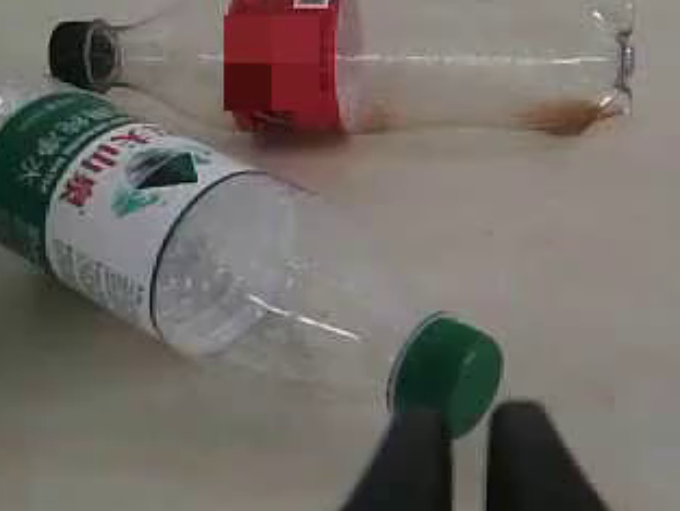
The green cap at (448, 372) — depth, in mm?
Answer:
About 299 mm from the camera.
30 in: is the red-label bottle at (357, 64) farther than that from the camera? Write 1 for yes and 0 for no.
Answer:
0
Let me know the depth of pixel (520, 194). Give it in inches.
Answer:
Its depth is about 16.6 in.
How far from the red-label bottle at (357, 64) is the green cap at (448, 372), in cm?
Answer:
~17.9 cm
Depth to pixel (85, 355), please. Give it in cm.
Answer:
38.1 cm from the camera.
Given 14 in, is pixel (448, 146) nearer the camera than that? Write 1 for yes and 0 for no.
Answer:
0
